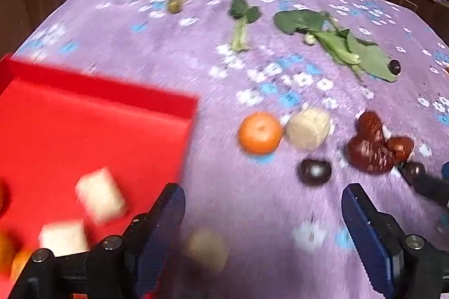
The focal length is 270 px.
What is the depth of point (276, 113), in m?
0.275
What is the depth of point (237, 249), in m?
0.174
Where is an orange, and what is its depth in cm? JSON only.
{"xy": [261, 131], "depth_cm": 22.0}
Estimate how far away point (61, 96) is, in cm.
21.4
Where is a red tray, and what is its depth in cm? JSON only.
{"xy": [38, 127], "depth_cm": 18.5}
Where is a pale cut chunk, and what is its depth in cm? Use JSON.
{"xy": [99, 195], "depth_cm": 14.5}
